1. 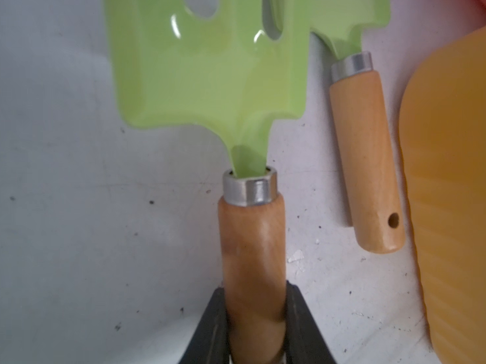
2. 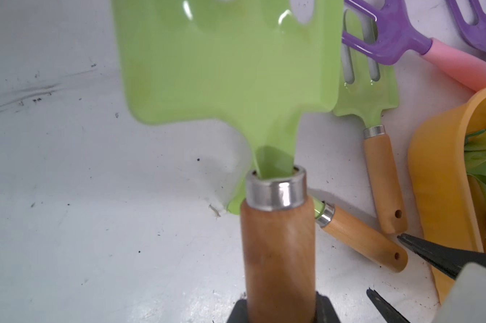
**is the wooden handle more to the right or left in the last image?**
right

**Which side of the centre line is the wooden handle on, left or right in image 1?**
right

